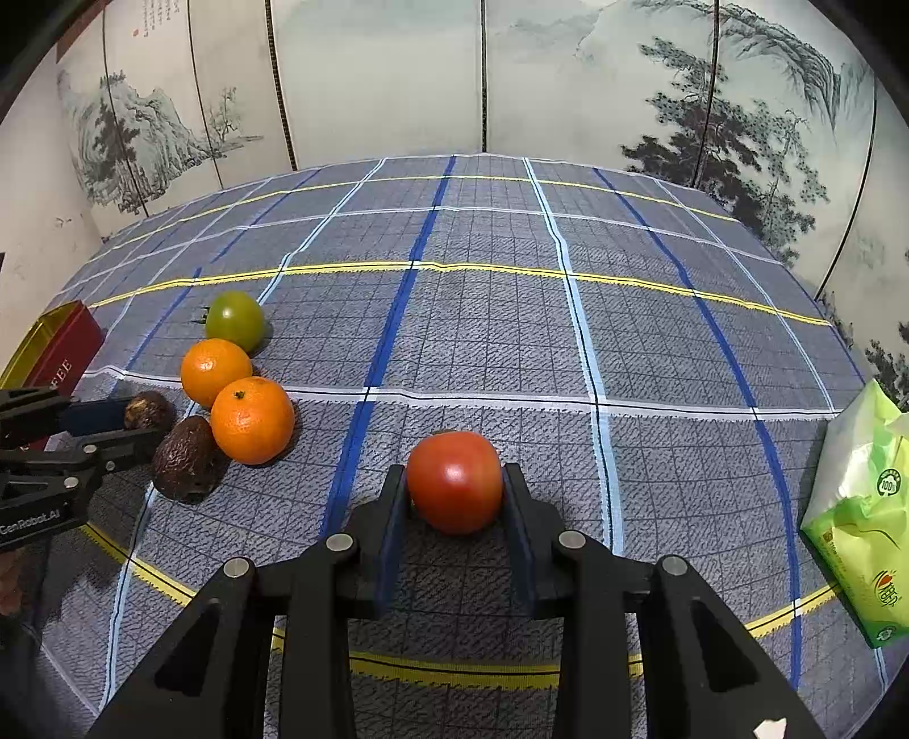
- Which direction word would guide someone correctly about where the green tomato at (234, 319) is relative to the red tomato at (453, 468), right or left?
- Left.
- A mislabeled point sits on the red tomato at (453, 468) although it was supposed to mark the green tomato at (234, 319). Is the mistake an offset to the right or left?
- Right.
- If a depth cutoff kept only the closer of the green tomato at (234, 319) and the red tomato at (453, 468), would the green tomato at (234, 319) be cut out?
- Yes.
- If they were exactly equal in size, which would fill less of the frame: the red tomato at (453, 468) or the green tomato at (234, 319)?
- The green tomato.
